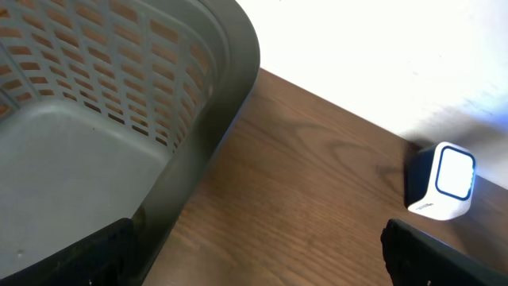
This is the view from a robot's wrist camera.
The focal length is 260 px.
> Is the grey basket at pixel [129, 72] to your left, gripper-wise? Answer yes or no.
Yes.
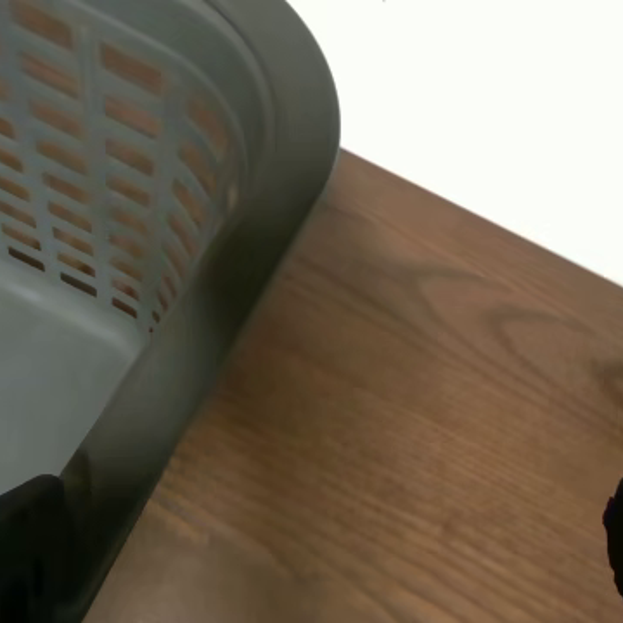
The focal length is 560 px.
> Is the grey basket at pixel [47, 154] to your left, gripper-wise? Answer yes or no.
Yes.
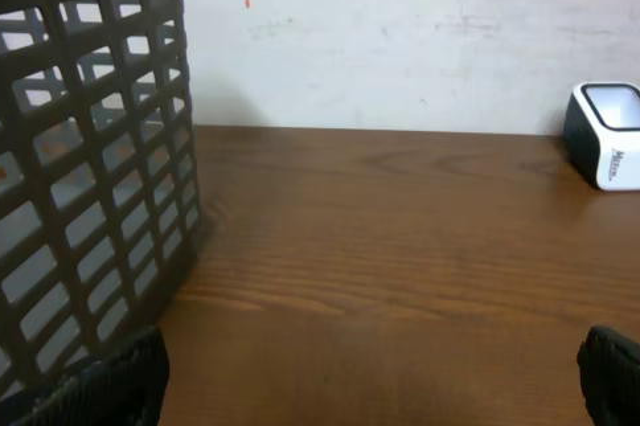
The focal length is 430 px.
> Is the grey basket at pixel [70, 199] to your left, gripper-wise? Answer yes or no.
Yes.
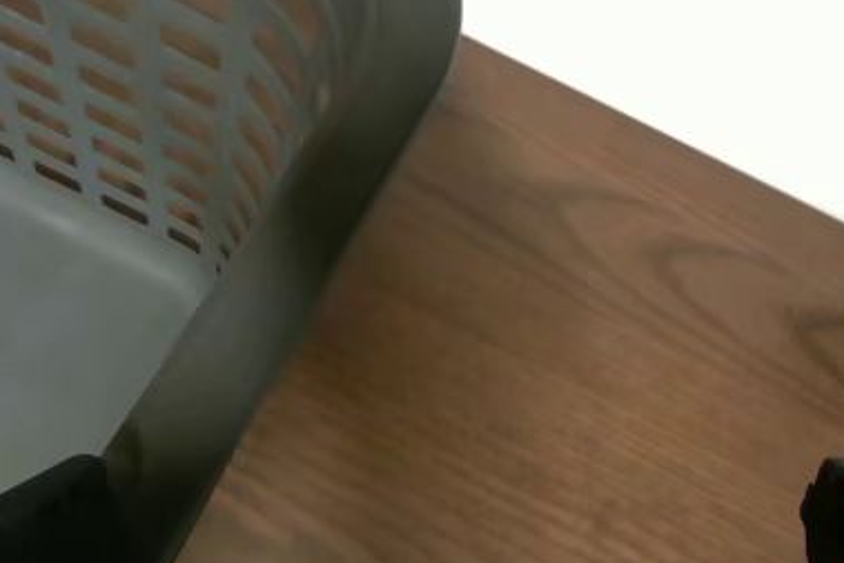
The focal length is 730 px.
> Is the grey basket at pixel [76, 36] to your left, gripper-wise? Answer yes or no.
Yes.
